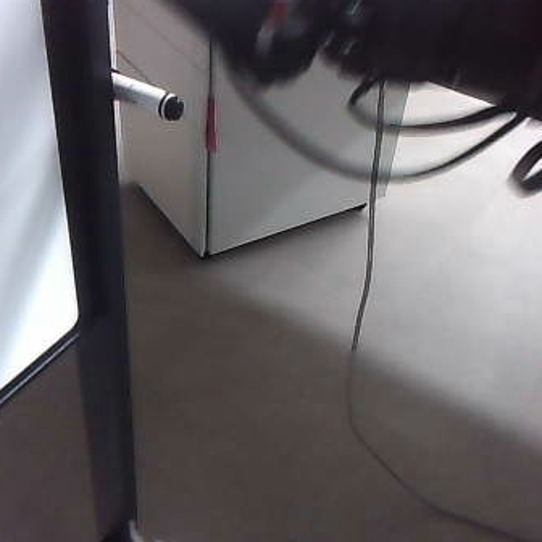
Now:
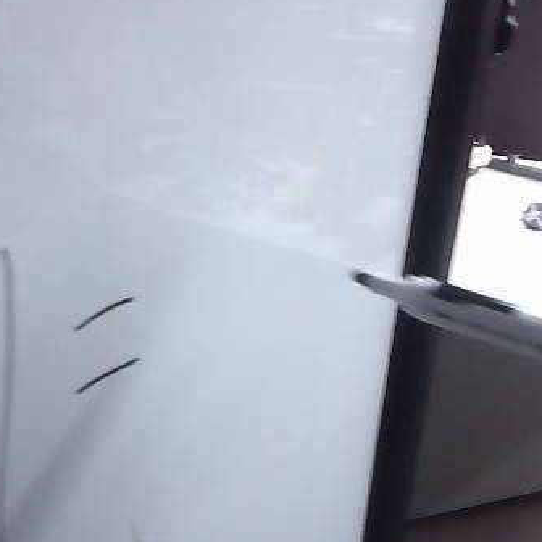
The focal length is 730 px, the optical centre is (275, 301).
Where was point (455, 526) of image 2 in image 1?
[261, 254]
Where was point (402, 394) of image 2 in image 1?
[76, 82]
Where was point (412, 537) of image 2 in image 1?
[220, 269]
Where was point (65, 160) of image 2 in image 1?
out of view
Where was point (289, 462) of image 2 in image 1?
out of view
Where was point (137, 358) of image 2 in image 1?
out of view
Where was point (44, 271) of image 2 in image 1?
out of view
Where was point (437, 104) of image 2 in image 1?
out of view
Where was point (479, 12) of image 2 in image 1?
out of view
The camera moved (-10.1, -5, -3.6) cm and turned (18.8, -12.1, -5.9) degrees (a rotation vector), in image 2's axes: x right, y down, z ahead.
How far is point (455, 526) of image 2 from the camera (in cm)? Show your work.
Same point in image 1: (261, 254)
Lens distortion: small
With the camera's turn undone = (261, 254) rotated by (-18.8, 12.1, 5.9) degrees = (413, 507)
Disparity in x = 413 - 455 = -42 px
Pixels from centre = 413 - 275 = 138 px
Depth = (focal length * move right - pixels from centre * move ahead) / disparity = (730 * (-10.1) - 138 * (-3.6)) / (-42) = (-7373 - (-496.8)) / (-42) = -6876.2 / (-42) = 163.7 cm
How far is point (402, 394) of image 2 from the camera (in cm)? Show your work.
Same point in image 1: (76, 82)
Lens distortion: small
With the camera's turn undone = (76, 82) rotated by (-18.8, 12.1, 5.9) degrees = (251, 321)
Disparity in x = 251 - 402 = -151 px
Pixels from centre = 251 - 275 = -24 px
Depth = (focal length * move right - pixels from centre * move ahead) / disparity = (730 * (-10.1) - (-24) * (-3.6)) / (-151) = (-7373 - 86.4) / (-151) = -7459.4 / (-151) = 49.4 cm
